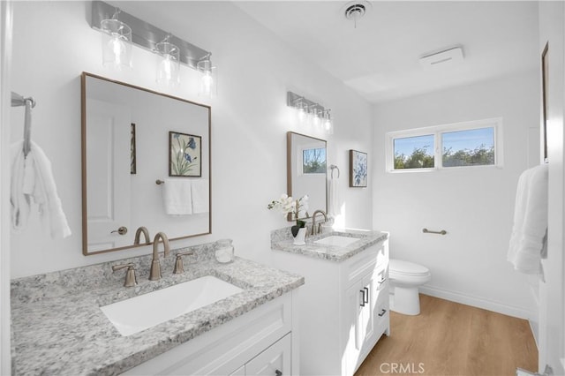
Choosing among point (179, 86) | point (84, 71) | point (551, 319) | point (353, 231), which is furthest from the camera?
point (353, 231)

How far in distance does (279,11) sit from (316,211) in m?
1.56

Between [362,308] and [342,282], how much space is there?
1.41 feet

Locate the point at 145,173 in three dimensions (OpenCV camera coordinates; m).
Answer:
(-0.66, -0.07, 1.26)

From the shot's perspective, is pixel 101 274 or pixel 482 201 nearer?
pixel 101 274

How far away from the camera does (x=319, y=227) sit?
2.44 metres

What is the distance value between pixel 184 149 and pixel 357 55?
180cm

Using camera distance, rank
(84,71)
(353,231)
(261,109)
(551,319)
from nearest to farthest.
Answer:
(551,319) < (84,71) < (261,109) < (353,231)

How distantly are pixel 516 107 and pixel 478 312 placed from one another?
2223mm

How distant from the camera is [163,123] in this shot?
133cm

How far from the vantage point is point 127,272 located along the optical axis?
1125 millimetres

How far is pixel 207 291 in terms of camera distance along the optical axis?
1.27 m

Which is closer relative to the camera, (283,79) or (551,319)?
(551,319)

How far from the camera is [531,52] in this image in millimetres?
2285

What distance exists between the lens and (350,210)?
3078 mm

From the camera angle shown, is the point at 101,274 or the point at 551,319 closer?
the point at 551,319

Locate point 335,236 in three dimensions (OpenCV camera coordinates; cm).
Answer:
(49, 46, 245)

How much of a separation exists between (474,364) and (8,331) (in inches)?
107

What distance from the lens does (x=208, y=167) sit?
1520 millimetres

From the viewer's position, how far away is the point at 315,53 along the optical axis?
2.31m

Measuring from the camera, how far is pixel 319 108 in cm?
241

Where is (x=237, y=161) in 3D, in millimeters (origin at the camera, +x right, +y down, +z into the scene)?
(-293, -177, 1727)

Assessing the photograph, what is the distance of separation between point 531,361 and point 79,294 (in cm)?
305
